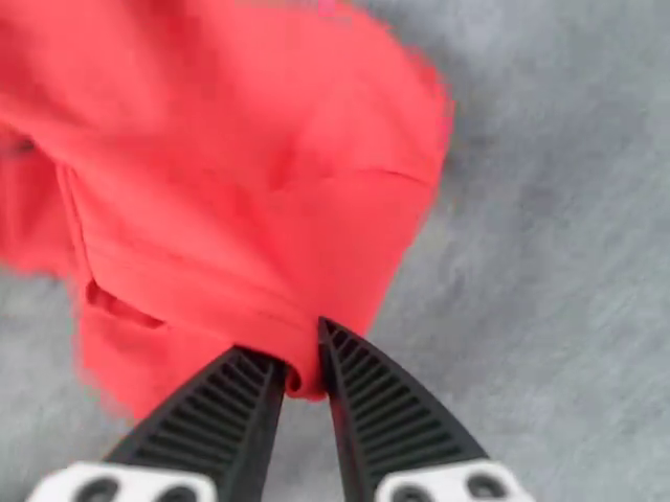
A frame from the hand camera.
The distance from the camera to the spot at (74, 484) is 6.8 cm.
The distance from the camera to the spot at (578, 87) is 25.4 cm.
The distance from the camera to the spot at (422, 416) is 9.4 cm.
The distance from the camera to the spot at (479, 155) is 25.5 cm.
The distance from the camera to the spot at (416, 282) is 26.6 cm.
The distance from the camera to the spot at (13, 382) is 25.3 cm.
